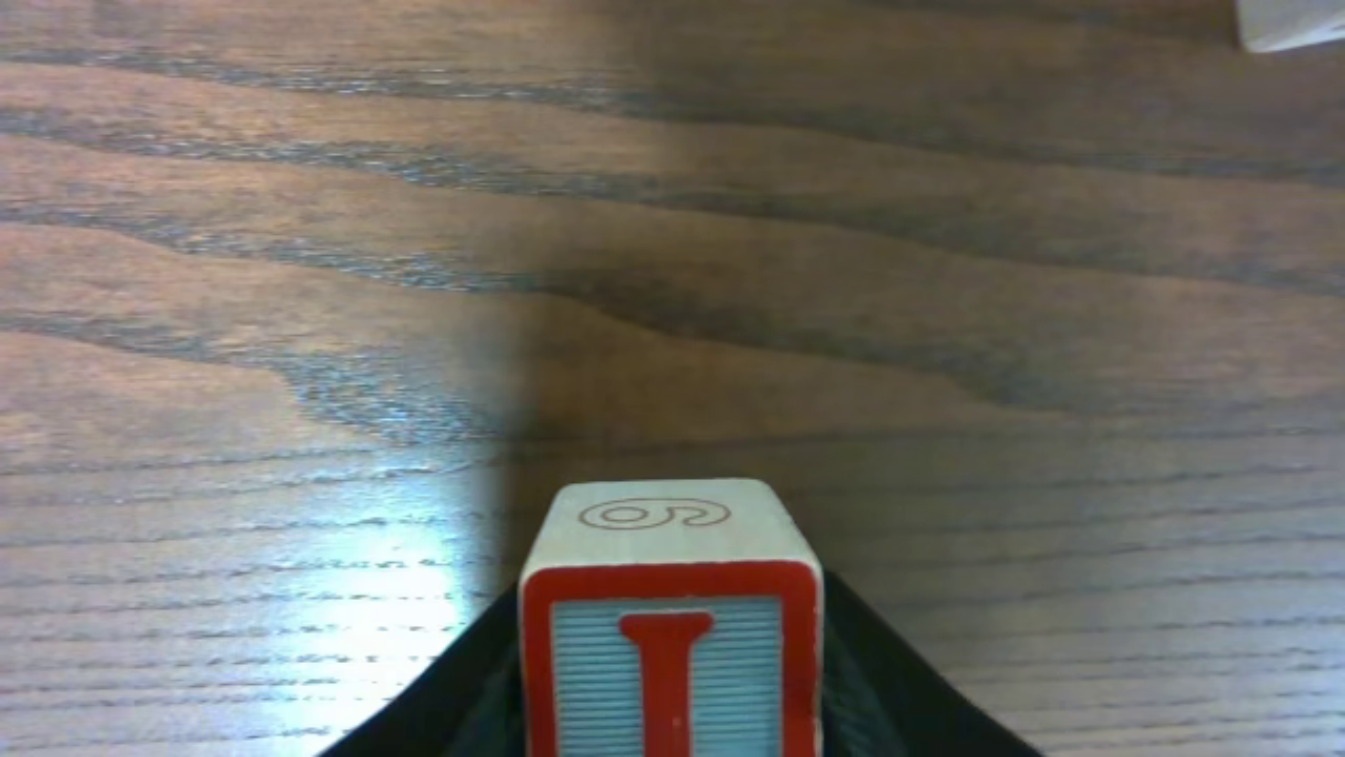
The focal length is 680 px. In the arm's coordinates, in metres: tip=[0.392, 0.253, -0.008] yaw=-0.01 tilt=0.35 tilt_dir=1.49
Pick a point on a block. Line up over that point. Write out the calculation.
Block: pixel (669, 585)
Where the gripper would land: (664, 625)
Error right in the image ≈ 0.000 m
Error up in the image ≈ 0.017 m
Image right, in the arm's axes = (cos(yaw), sin(yaw)) = (cos(-0.01), sin(-0.01)) = (1.000, -0.010)
Image up, in the arm's axes = (-sin(yaw), cos(yaw)) = (0.010, 1.000)
Move = error right * image right + error up * image up = 0.000 * (1.000, -0.010) + 0.017 * (0.010, 1.000) = (0.000, 0.017) m
New position = tip + move = (0.392, 0.253) + (0.000, 0.017) = (0.392, 0.270) m
Distance to move = sqrt(0.000^2 + 0.017^2) = 0.017 m
Already lined up (within 0.02 m)? 0.017 < 0.02, so yes
